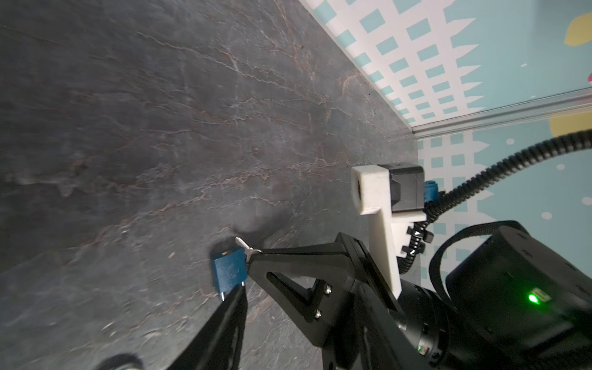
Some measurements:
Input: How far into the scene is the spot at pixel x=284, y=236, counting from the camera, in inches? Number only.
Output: 8.4
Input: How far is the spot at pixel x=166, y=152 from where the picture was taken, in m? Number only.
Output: 0.140
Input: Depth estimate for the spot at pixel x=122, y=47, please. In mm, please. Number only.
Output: 126
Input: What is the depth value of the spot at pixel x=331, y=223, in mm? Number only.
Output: 273
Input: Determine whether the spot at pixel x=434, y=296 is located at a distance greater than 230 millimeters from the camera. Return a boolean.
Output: False
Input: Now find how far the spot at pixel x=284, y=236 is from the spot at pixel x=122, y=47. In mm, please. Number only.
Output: 182
